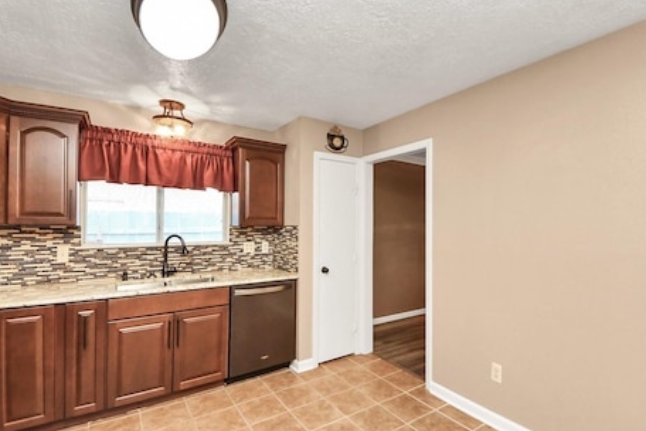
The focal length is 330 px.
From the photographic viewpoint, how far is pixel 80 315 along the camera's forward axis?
2218 millimetres

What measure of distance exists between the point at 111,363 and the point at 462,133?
3023 millimetres

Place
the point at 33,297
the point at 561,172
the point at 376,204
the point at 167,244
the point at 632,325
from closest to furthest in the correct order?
the point at 632,325
the point at 561,172
the point at 33,297
the point at 167,244
the point at 376,204

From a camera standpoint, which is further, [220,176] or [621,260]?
[220,176]

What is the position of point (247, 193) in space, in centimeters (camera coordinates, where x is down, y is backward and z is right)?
(-21, -311, -70)

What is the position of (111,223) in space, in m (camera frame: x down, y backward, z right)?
(0.07, -2.94, -1.84)

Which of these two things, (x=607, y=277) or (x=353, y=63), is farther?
(x=353, y=63)

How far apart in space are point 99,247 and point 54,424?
1268mm

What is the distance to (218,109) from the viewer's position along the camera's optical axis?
116 inches

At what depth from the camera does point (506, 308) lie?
6.98 ft

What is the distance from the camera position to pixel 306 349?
3046 mm

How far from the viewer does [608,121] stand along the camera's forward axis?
5.53ft

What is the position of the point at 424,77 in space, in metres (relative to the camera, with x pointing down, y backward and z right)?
(-0.96, -2.25, 0.71)

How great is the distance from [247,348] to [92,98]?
7.97 feet

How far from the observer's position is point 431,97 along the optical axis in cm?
260

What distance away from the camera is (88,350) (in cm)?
225

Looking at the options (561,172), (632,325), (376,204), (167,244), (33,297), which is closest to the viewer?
(632,325)

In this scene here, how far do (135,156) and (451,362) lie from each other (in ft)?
10.1

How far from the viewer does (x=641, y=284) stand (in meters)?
1.56

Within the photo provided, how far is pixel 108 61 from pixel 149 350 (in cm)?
199

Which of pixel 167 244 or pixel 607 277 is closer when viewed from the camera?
pixel 607 277

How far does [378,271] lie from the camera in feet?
14.6

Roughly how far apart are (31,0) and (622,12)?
2.79m
